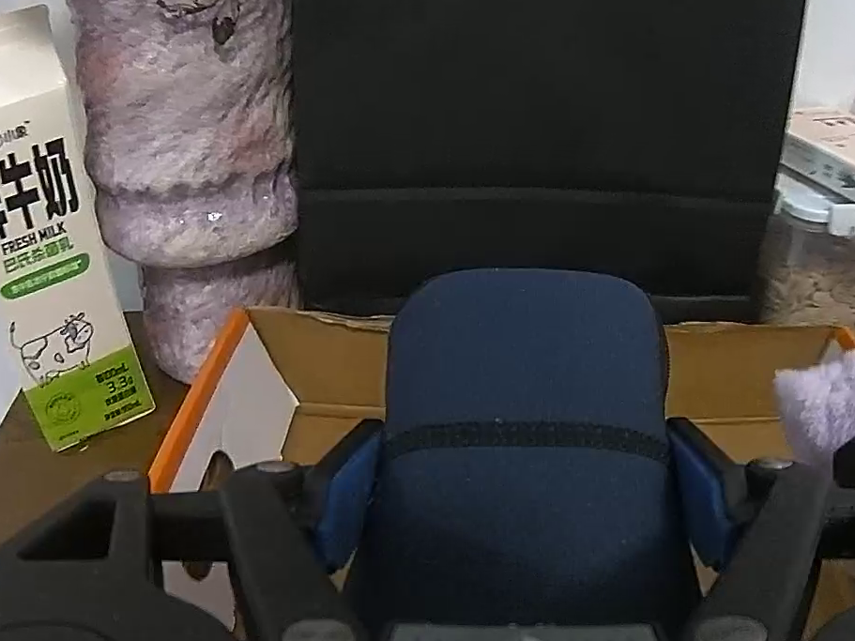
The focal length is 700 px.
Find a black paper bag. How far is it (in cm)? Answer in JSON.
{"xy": [558, 48], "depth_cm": 32.1}
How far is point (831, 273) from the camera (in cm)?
40.4
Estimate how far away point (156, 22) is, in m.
0.268
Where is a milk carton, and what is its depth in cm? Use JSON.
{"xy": [22, 225], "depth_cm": 27.0}
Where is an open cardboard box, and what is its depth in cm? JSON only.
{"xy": [306, 385], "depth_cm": 36.5}
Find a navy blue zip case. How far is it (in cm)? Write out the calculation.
Position in the image: (526, 377)
Edge pixels: (379, 449), (670, 446)
Size in the image = sqrt((670 - 379)**2 + (449 - 446)**2) = 291 px
True size ~ 5.6 cm
Distance = focal length * true size / size in the image = 700 * 5.6 / 291 = 13.5 cm
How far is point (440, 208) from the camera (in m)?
0.352
